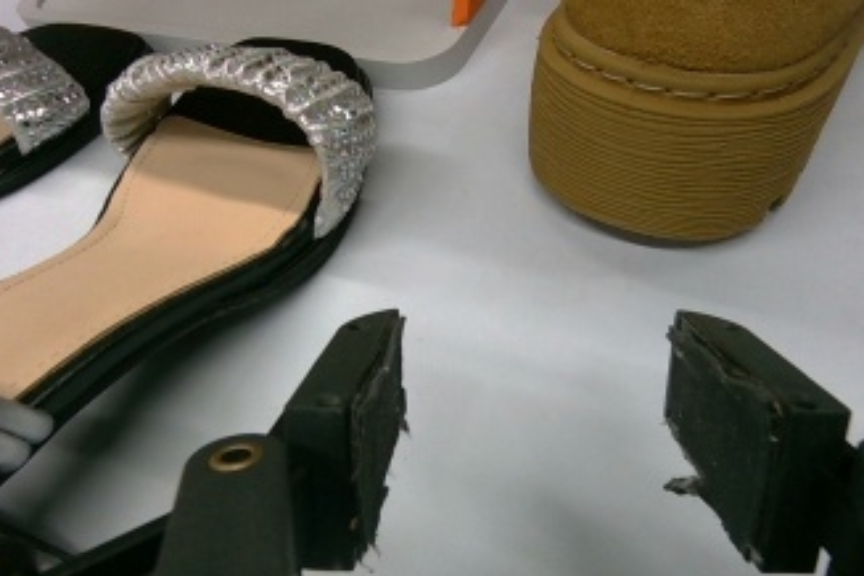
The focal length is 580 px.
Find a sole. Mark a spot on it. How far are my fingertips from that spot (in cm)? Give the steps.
Where the fingertips would meet: at (530, 350), depth: about 11.2 cm
Sole: at (669, 149), depth: about 14.6 cm
Ahead = object depth - fingertip depth = 14.6 - 11.2 = 3.4 cm
Right of the fingertips: about 3.8 cm
Down from the fingertips: about -4.9 cm
Total distance = sqrt(ahead^2 + right^2 + down^2) = sqrt(3.4^2 + 3.8^2 + (-4.9)^2) = 7.1 cm
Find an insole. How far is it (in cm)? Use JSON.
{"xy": [215, 191], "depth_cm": 18.1}
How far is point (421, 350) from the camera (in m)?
0.158
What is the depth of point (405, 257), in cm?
17.9
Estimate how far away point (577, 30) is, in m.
0.152
